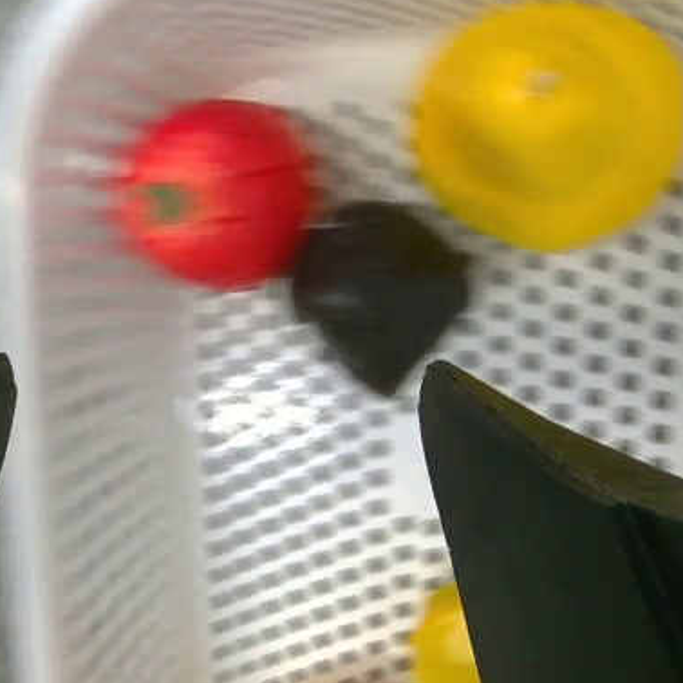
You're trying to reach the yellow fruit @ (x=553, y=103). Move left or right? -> Looks like right.
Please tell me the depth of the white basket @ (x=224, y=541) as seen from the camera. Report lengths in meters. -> Maybe 0.29 metres.
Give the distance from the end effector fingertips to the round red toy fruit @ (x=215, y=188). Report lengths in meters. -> My estimate: 0.07 metres.
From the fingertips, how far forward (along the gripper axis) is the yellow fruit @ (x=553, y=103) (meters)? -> 0.05 metres ahead.
